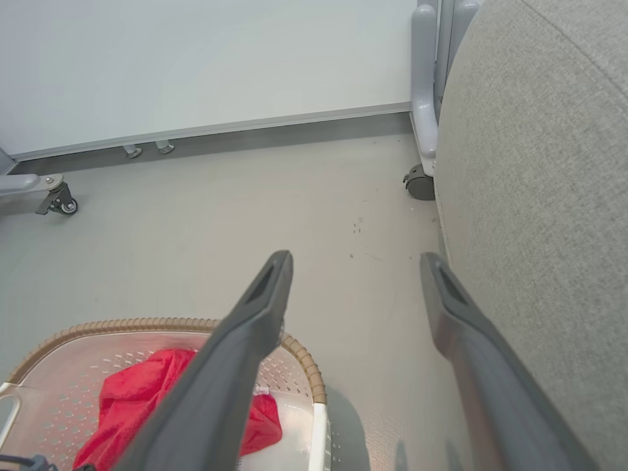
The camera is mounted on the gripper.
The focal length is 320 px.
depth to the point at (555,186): 0.138 m.
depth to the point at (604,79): 0.131 m.
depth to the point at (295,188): 0.625 m.
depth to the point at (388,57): 0.549 m.
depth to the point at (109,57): 0.594 m.
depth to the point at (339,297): 0.456 m.
